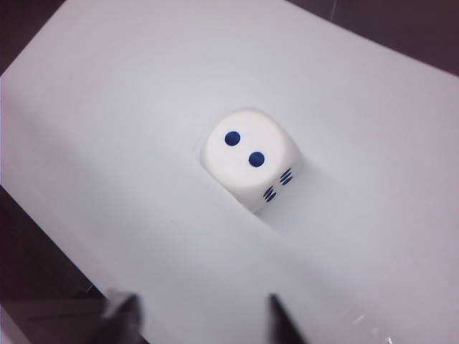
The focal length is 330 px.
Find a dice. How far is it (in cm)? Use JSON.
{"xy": [249, 153], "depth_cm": 31.2}
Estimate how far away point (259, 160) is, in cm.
30.9
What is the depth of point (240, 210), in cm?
38.3
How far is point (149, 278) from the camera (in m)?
0.381
